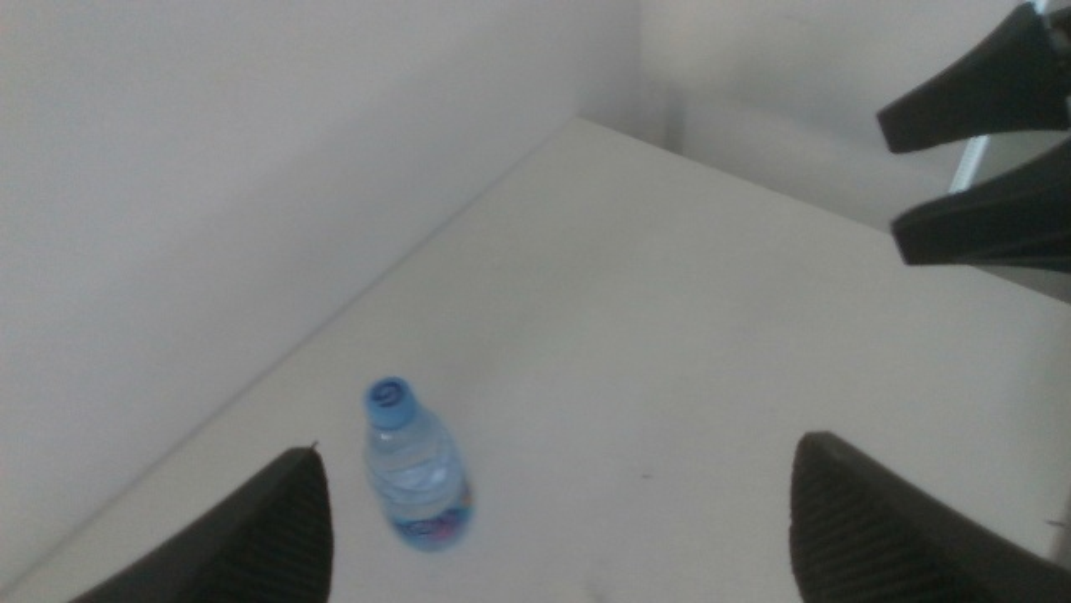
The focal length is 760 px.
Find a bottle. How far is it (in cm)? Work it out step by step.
Location: (414, 466)
Endpoints: (370, 482), (454, 445)
Size in the image = √((454 − 370)² + (482 − 445)²) = 92 px
Actual size ≈ 6.3 cm
Depth = focal length × actual size / size in the image = 760 × 6.3 / 92 = 52.0 cm
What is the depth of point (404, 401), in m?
0.474
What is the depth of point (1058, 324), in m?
0.664
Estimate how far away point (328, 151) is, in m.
0.672
